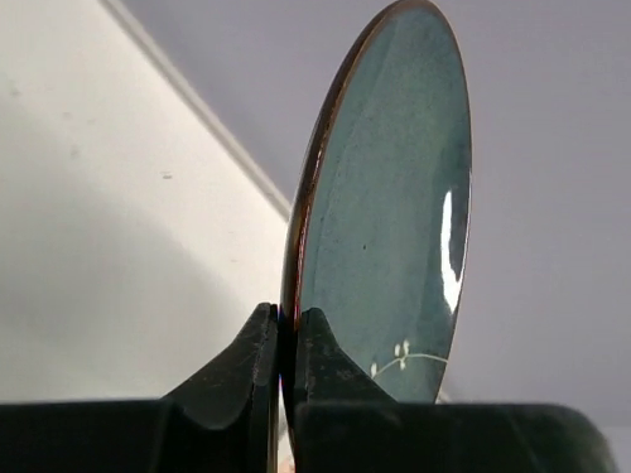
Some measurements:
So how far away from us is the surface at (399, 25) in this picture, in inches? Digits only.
6.8
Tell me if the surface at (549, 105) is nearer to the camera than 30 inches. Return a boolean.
True
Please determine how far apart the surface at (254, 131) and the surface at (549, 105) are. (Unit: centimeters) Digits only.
29.4
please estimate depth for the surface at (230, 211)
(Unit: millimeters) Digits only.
478
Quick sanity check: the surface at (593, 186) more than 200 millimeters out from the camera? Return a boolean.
True
